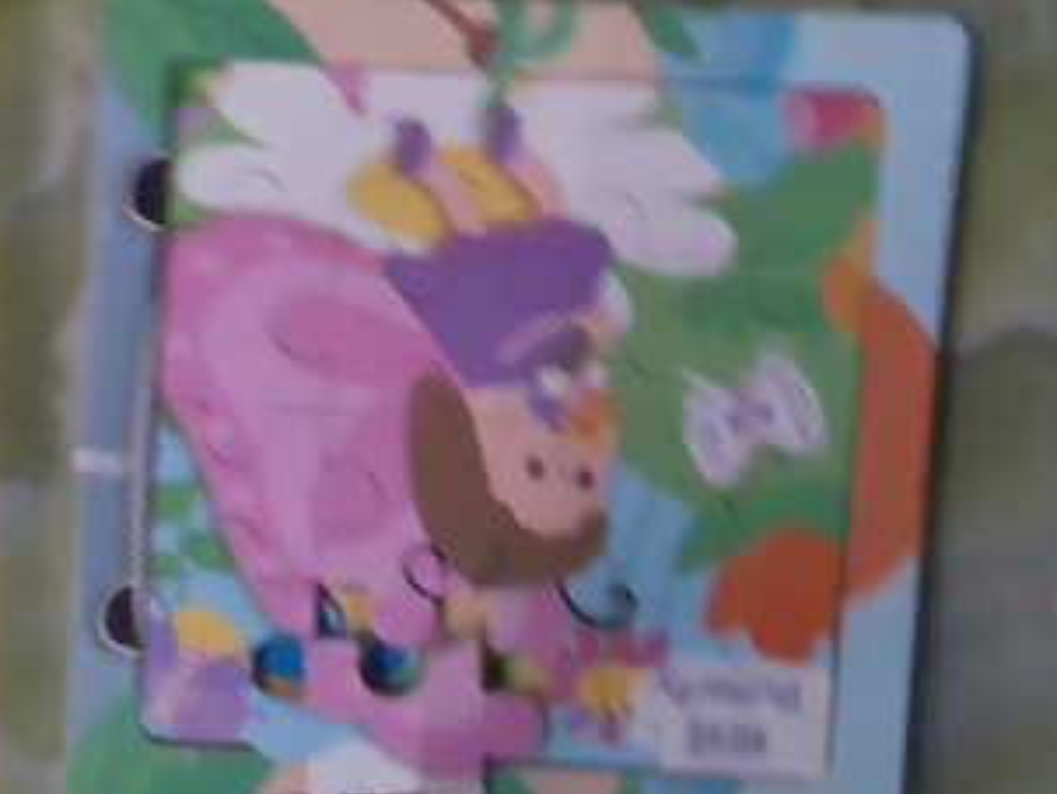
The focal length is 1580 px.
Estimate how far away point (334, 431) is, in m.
0.277
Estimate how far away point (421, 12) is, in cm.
27.1
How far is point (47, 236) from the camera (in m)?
0.281
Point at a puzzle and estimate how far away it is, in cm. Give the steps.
Pixel: (516, 459)
Edge pixels: (110, 387), (928, 437)
Size in pixels = √((928 - 110)² + (437 - 387)²) = 820 px
Physical size ≈ 14.3 cm
Distance = focal length · physical size / size in pixels = 1580 · 14.3 / 820 = 27.6 cm
